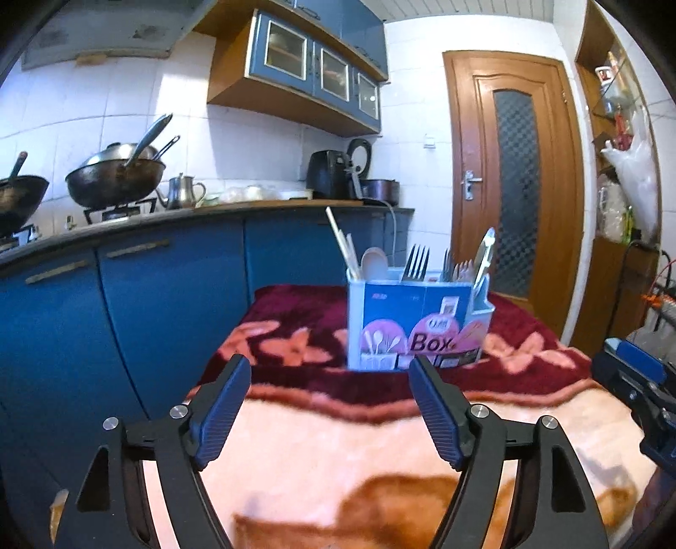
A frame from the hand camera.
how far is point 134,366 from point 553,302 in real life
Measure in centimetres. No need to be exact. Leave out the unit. 193
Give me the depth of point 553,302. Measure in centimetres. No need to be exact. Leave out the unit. 116
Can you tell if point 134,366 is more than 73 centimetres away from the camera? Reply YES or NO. NO
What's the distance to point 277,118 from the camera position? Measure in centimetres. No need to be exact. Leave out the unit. 120
